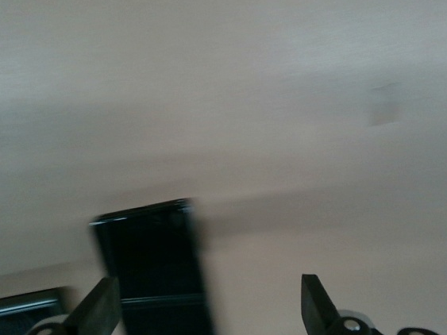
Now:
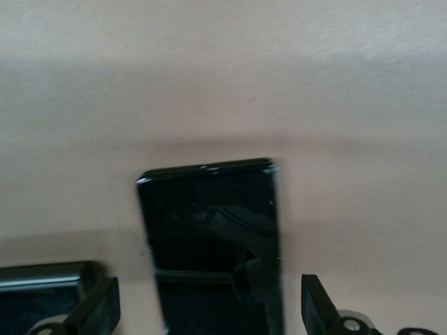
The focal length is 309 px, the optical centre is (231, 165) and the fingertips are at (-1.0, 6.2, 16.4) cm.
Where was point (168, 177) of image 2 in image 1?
[114, 218]
